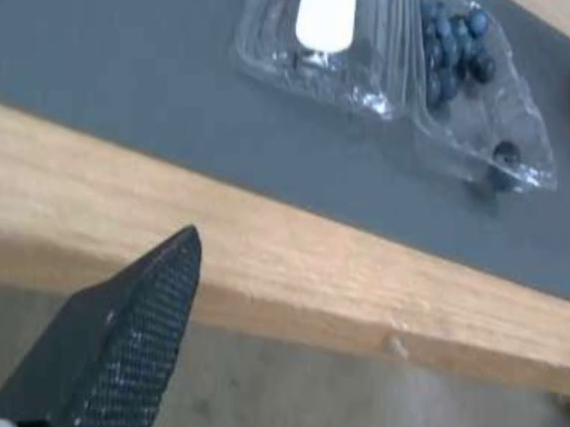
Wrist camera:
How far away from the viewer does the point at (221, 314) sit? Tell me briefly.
It's about 20.2 cm away.
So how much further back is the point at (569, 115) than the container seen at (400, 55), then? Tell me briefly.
Looks like 15.4 cm.
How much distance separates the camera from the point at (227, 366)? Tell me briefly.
It's roughly 106.4 cm from the lens.
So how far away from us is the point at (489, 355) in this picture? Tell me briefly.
23.5 cm from the camera.
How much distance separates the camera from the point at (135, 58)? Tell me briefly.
That's 24.2 cm.
